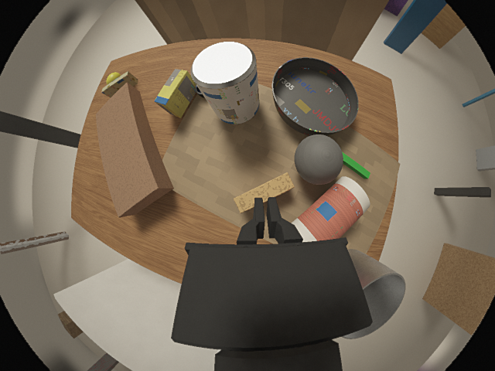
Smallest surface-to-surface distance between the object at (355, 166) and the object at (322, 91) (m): 0.025
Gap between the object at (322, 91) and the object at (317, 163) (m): 0.005
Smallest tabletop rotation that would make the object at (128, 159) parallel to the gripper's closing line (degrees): 62
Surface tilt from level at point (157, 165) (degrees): 90
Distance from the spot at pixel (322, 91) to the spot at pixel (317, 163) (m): 0.152
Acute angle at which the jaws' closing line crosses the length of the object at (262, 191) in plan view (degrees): 25
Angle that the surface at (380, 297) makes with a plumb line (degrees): 1
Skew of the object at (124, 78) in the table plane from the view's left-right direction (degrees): 9
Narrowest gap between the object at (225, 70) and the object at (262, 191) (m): 0.098
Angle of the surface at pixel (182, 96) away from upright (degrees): 0
